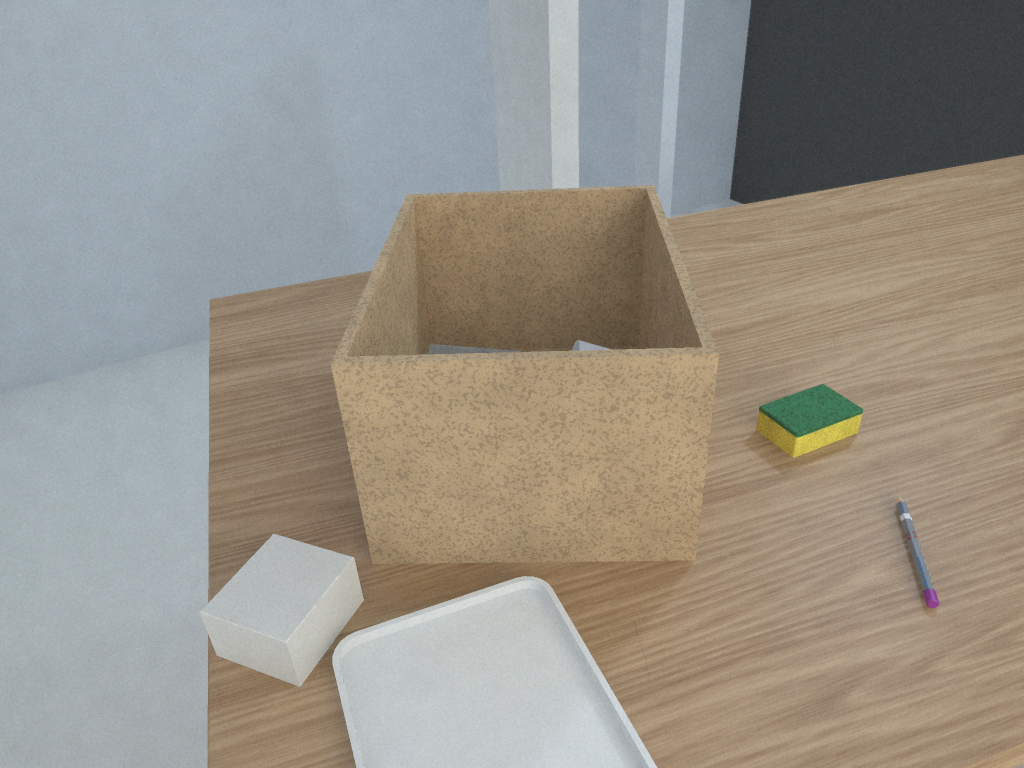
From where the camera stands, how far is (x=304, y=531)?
2.472 ft

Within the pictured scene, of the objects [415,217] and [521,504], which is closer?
[521,504]

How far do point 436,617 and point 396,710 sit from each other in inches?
3.56

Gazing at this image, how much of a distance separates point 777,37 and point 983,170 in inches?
83.66

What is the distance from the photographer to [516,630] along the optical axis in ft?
2.084

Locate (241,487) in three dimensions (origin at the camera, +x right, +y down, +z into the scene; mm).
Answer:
(-291, 111, 816)

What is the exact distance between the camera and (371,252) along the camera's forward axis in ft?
10.114

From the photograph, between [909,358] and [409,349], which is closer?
[409,349]

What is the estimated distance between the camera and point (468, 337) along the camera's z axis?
1.023 m

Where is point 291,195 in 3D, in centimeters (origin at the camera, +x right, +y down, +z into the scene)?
(-82.1, -70.2, 282.1)

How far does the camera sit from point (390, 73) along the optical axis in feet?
9.167

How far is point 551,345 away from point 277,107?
2.067 metres

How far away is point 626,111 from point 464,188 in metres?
0.840

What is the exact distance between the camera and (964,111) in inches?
108.03

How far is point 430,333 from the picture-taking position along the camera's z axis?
1017 mm

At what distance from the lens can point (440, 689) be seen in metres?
0.591

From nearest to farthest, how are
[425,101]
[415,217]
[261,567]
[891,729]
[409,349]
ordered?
[891,729]
[261,567]
[409,349]
[415,217]
[425,101]
